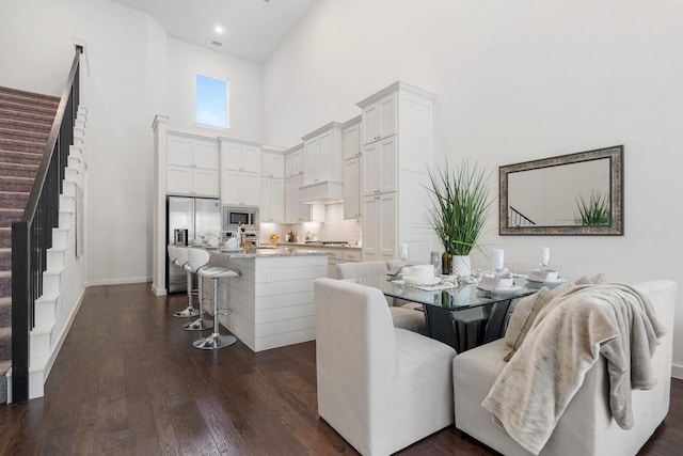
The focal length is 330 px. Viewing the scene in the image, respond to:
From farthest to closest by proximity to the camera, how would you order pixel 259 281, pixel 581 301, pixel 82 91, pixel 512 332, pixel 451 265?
1. pixel 82 91
2. pixel 259 281
3. pixel 451 265
4. pixel 512 332
5. pixel 581 301

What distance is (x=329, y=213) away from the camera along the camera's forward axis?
259 inches

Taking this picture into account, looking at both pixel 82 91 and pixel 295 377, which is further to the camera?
pixel 82 91

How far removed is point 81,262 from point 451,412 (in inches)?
238

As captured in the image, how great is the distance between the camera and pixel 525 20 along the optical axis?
3.46 metres

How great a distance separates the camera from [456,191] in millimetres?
2287

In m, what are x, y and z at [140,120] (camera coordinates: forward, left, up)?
(7.11, 4.34, 2.33)

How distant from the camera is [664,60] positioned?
259 cm

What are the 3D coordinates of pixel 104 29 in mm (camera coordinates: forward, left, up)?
(6859, 4948, 4136)

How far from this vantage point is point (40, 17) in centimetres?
643

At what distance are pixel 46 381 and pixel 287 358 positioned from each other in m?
1.77

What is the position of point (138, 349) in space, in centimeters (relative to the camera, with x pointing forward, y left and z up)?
(311, 192, -115)

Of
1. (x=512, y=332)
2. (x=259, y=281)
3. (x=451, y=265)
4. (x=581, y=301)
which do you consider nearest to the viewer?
(x=581, y=301)

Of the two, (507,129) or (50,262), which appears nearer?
(50,262)

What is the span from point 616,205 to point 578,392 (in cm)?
225

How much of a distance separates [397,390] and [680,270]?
253cm

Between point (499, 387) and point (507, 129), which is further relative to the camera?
point (507, 129)

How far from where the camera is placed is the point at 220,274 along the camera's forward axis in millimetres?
3182

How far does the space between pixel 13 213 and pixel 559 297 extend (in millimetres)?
4678

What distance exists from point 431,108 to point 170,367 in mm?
4206

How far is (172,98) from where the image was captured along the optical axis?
7.91m

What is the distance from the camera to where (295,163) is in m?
7.13

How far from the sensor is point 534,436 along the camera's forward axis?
4.11 feet
